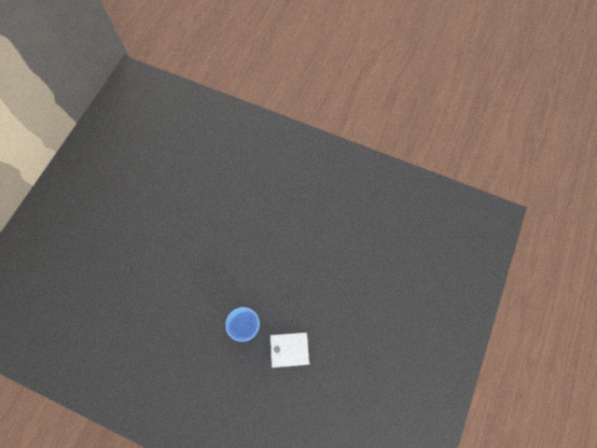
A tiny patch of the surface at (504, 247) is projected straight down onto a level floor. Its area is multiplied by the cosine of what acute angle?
0°
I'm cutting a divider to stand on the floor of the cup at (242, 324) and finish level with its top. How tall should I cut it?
4 centimeters
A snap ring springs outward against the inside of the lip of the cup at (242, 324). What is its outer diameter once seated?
6 centimeters
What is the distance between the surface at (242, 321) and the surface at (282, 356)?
10 centimeters
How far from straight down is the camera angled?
20°
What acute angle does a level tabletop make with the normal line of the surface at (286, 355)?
90°
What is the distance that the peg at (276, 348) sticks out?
2 centimeters
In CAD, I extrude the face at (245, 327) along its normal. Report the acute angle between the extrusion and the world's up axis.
0°
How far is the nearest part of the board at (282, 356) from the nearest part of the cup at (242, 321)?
3 centimeters
